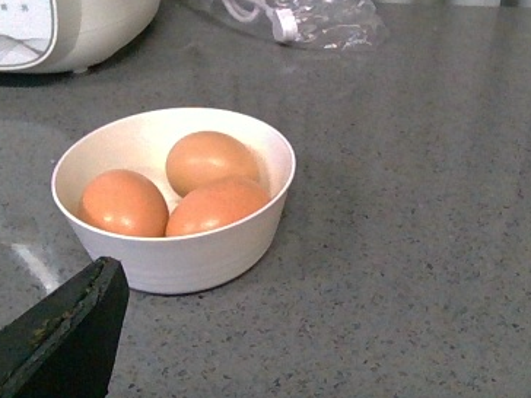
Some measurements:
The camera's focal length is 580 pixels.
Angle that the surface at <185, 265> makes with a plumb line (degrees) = 16
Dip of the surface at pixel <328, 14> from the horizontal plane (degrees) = 44
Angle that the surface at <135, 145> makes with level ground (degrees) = 70
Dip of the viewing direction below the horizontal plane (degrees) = 36
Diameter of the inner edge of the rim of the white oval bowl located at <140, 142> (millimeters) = 113
